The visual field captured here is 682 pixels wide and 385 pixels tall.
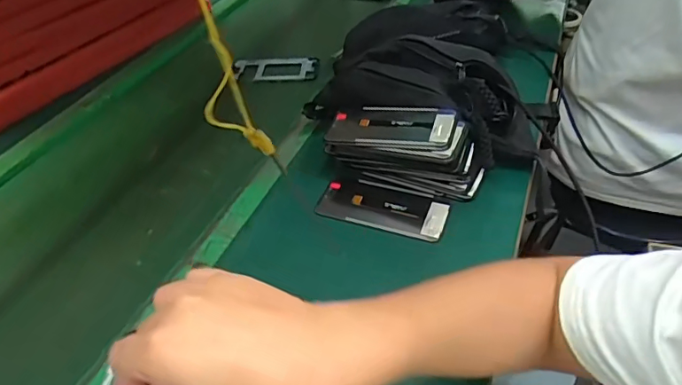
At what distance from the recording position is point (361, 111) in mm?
651

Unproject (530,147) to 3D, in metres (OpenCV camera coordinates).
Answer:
(0.244, -0.057, 0.635)

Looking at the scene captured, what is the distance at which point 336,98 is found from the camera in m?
0.695

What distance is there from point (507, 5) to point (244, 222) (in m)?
0.705

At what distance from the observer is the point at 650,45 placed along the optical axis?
2.605 feet

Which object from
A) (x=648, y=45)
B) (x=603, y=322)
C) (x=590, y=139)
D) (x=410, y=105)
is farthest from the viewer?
(x=590, y=139)

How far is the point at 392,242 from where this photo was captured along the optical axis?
571 mm

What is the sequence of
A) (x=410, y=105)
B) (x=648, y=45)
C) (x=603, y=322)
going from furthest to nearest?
(x=648, y=45), (x=410, y=105), (x=603, y=322)

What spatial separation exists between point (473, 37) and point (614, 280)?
0.588 metres

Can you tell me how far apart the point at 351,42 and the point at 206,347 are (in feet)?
2.167

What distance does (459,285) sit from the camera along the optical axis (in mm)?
352

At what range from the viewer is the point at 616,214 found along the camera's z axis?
3.262 feet

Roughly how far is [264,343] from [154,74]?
2.264 ft

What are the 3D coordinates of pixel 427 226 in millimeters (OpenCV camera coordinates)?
(100, 40, 575)

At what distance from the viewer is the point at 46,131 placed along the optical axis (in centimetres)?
77.1

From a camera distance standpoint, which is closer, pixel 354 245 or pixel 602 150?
pixel 354 245

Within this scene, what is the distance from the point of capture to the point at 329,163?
2.198ft

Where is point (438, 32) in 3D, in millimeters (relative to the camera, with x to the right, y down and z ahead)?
(157, -257, 795)

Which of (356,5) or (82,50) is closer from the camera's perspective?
(82,50)

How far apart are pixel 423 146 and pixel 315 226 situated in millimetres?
159

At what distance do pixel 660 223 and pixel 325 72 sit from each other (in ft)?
2.366

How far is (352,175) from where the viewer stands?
65.0cm

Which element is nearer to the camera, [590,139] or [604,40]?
[604,40]
